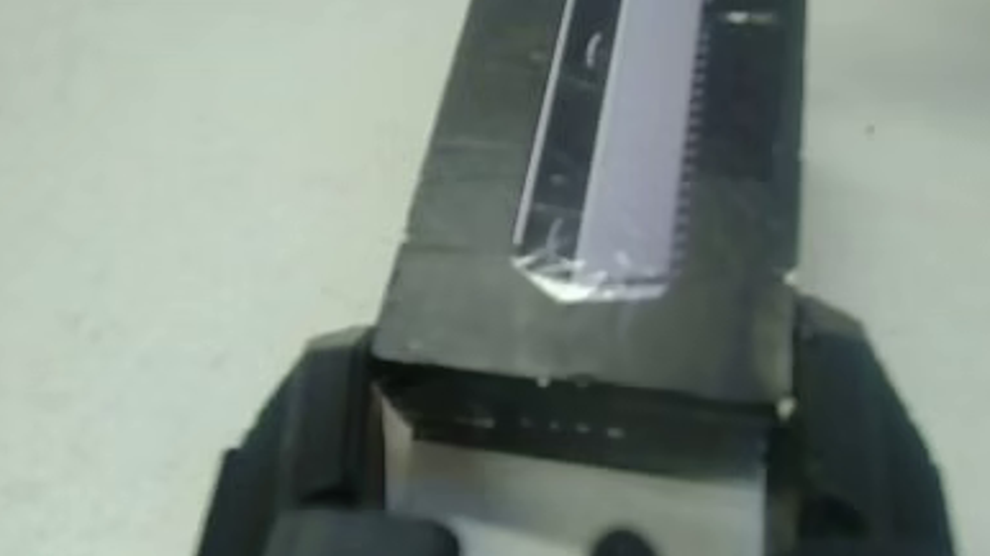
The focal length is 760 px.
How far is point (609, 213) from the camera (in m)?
0.110
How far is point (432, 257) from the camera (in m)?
0.109
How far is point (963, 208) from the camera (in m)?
0.201
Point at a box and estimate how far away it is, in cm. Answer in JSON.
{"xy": [588, 308], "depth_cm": 10.3}
